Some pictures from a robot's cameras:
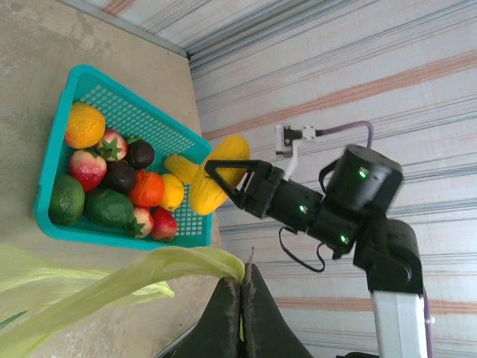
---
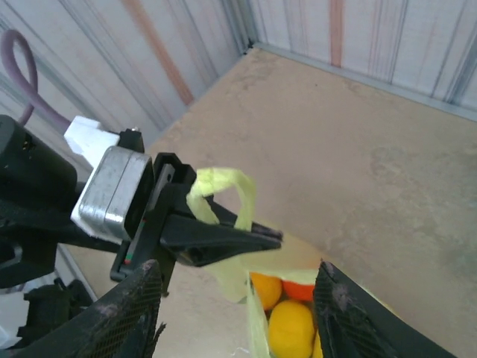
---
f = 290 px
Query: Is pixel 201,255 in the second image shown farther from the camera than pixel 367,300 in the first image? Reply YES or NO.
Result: NO
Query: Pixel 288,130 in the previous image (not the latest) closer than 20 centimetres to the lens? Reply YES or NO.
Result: NO
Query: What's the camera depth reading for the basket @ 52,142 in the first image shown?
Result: 37.7 centimetres
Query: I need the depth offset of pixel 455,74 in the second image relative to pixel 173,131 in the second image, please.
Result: -21.5 centimetres
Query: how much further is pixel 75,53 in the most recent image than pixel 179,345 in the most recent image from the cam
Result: 11.8 centimetres
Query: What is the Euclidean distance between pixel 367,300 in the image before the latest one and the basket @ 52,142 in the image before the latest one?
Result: 76.2 centimetres
